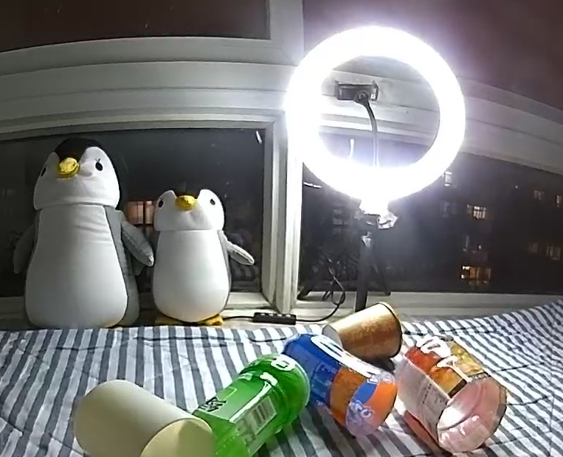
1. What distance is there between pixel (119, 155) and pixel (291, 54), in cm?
About 32.5 cm
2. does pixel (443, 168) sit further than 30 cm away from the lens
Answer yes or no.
Yes
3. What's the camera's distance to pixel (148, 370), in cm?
About 48.2 cm
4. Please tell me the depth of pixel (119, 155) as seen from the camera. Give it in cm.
About 71.7 cm
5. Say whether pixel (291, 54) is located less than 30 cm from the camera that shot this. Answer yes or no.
No
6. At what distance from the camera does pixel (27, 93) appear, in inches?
About 24.4 in
